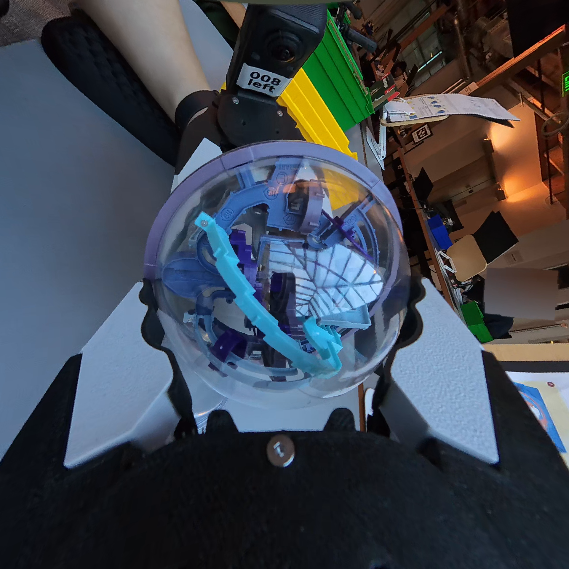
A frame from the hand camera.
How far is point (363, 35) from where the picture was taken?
74.3 centimetres

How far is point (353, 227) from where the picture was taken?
12.0 centimetres

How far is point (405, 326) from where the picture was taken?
10.1 centimetres

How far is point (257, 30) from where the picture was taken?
14.3 centimetres

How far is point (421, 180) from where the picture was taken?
230.9 centimetres

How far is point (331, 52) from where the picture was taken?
56.9 centimetres

